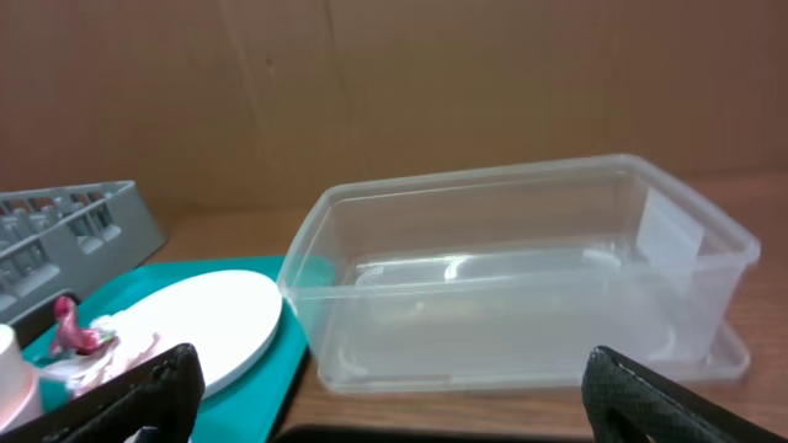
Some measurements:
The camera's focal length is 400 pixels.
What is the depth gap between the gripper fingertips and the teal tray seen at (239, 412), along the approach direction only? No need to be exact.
15 cm.
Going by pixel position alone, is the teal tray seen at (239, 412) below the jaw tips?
Yes.
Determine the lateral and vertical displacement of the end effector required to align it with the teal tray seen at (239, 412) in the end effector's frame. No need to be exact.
Left by 12 cm, then down by 19 cm.
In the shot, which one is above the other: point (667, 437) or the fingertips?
The fingertips.
